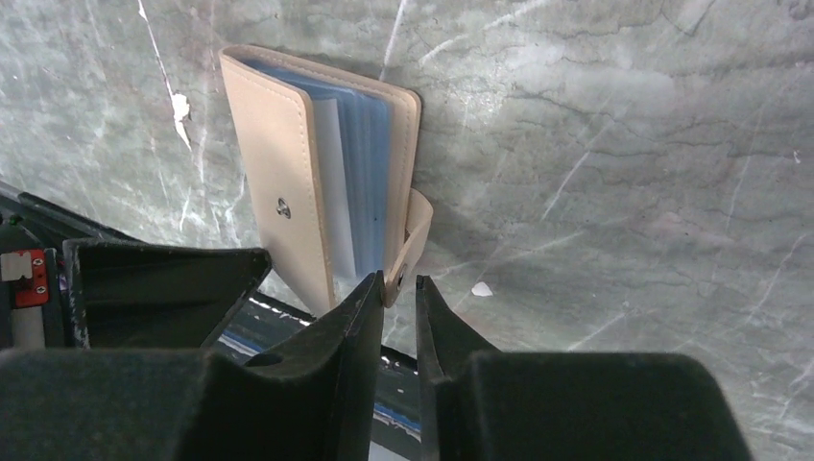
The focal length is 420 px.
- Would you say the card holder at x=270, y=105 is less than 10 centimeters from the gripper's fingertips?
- Yes
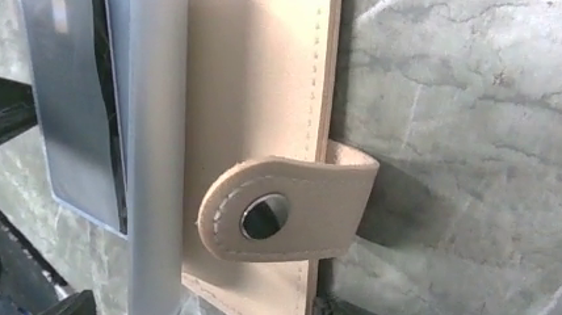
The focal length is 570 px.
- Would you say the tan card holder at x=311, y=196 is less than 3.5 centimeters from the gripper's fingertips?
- No
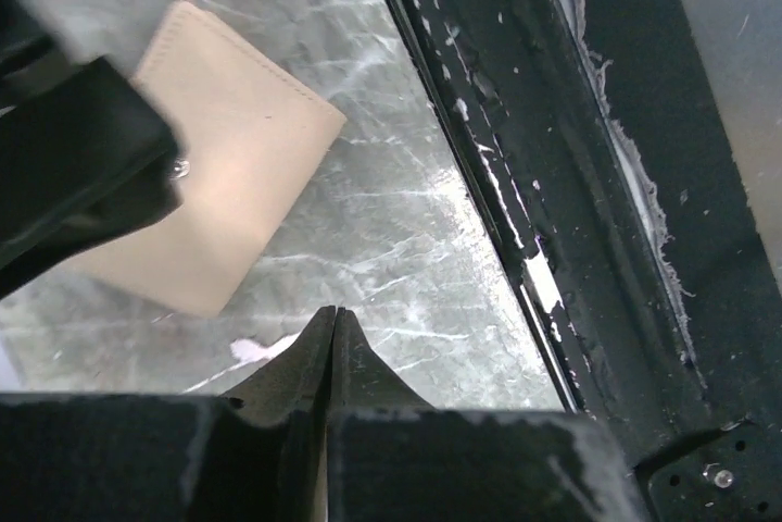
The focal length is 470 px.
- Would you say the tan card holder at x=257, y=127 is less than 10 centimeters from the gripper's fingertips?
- Yes
